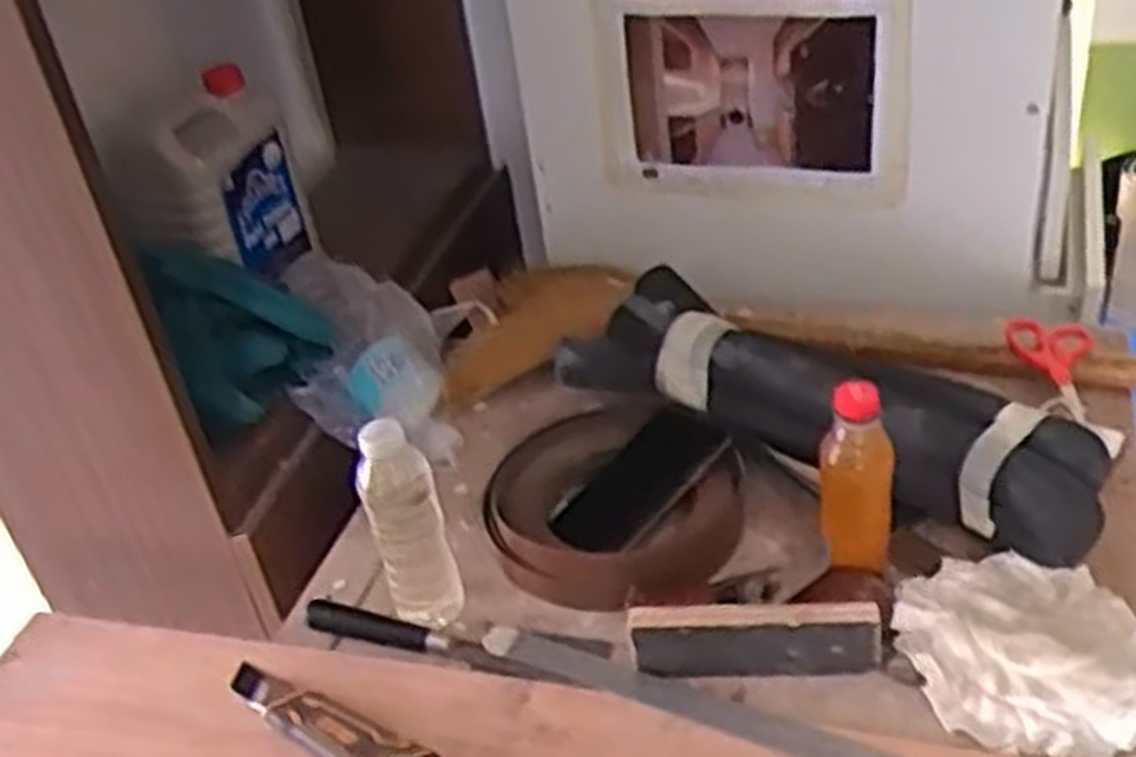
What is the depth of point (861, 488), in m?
0.855
